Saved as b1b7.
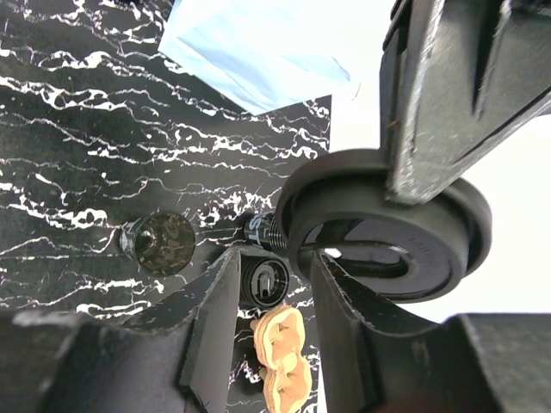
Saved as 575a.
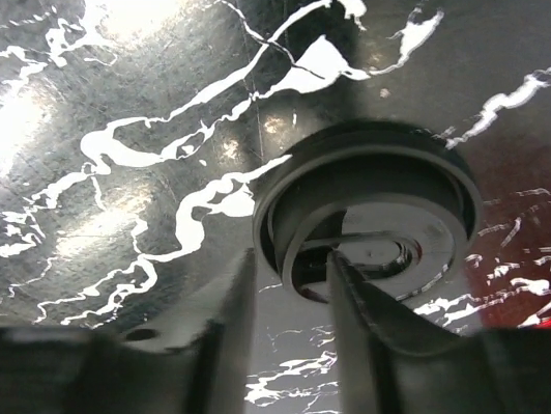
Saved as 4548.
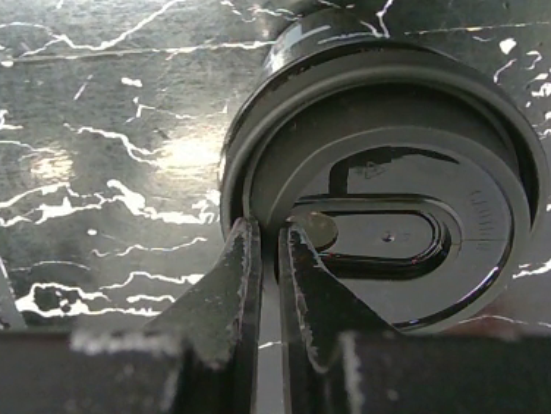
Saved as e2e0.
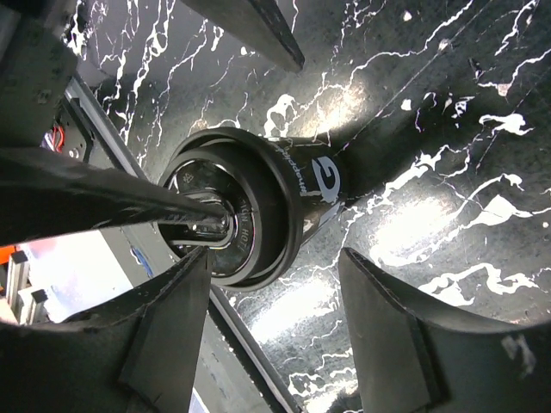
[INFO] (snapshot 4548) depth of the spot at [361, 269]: 156 mm
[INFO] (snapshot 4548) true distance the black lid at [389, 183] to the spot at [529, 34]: 149 mm
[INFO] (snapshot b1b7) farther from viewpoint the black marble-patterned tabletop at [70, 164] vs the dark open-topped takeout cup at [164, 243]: the dark open-topped takeout cup
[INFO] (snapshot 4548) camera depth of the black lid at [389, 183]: 139 mm
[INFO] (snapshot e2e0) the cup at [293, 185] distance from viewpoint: 161 mm
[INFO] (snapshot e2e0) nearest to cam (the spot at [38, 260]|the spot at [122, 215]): the spot at [122, 215]
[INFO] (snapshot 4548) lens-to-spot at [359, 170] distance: 137 mm
